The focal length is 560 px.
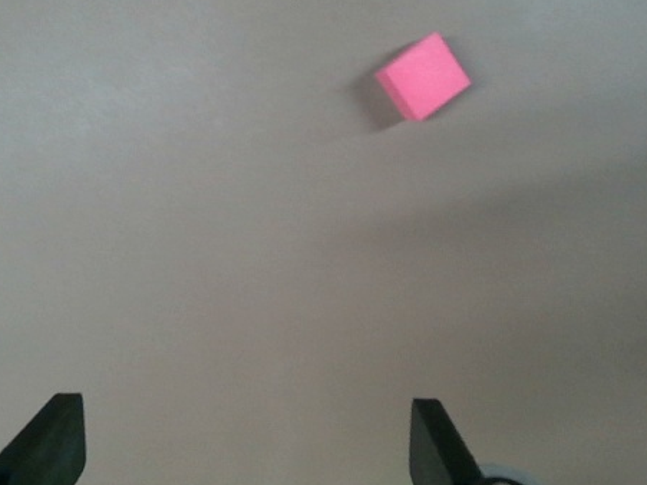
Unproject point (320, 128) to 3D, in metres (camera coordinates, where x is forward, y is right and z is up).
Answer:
(0.589, -0.004, 0.122)

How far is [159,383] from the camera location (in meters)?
0.65

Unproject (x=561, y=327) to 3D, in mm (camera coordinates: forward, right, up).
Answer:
(662, 272, -97)

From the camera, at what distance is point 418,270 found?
24.97 inches

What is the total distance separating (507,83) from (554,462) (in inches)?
18.01

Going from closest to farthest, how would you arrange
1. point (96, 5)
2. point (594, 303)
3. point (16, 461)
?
point (16, 461)
point (96, 5)
point (594, 303)

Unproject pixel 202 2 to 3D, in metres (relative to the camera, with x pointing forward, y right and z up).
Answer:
(0.549, -0.123, 0.246)

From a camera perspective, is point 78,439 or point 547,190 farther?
point 547,190

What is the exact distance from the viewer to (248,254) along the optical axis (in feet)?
2.03

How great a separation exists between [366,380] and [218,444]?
195 millimetres

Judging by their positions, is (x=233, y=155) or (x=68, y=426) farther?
(x=233, y=155)

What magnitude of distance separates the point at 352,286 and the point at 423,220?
0.11 m

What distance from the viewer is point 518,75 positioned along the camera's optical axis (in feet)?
1.93

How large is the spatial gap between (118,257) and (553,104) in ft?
1.64

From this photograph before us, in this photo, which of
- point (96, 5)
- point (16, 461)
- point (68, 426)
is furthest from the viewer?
point (96, 5)

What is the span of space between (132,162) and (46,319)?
0.695 feet

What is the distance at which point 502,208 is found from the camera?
62.3cm

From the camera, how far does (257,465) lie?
68.3 centimetres

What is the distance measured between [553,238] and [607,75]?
0.18 m

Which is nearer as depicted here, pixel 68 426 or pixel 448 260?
pixel 68 426

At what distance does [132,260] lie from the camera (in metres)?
0.61

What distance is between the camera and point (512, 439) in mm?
694

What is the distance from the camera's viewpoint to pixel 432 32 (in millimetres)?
572
